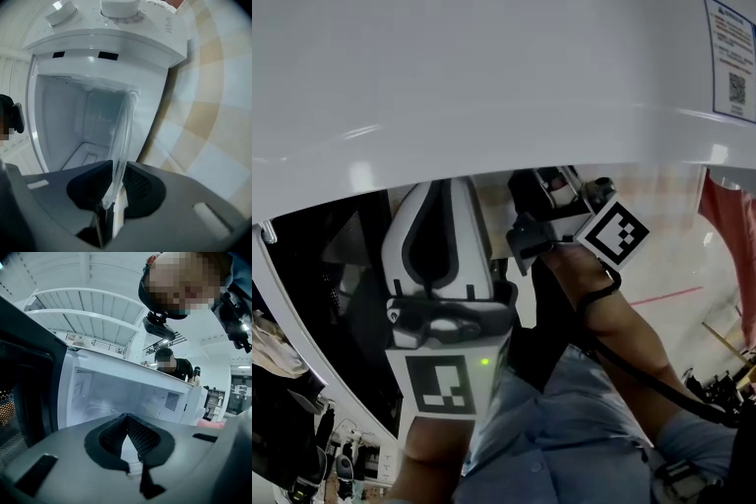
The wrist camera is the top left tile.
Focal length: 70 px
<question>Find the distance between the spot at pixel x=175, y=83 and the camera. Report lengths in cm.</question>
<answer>9.2</answer>
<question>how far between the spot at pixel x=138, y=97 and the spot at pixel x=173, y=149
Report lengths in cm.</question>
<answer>7.7</answer>
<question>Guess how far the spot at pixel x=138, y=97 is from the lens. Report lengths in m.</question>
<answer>0.092</answer>
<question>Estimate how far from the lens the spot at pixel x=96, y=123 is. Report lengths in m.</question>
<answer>0.355</answer>
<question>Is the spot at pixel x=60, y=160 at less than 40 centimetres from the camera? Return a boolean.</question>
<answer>true</answer>
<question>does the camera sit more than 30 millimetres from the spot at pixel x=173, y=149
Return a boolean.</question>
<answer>true</answer>
